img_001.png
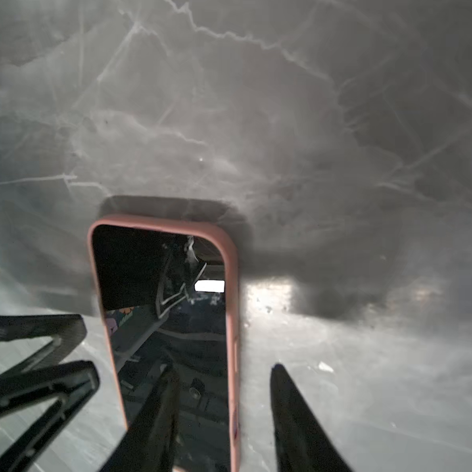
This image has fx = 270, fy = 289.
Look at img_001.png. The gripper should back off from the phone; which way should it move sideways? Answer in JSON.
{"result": "right"}
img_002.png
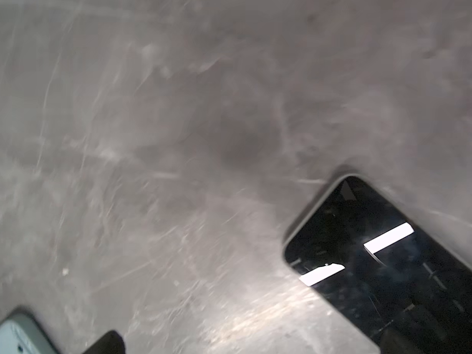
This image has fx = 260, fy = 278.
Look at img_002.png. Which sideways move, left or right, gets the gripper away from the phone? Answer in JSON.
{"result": "left"}
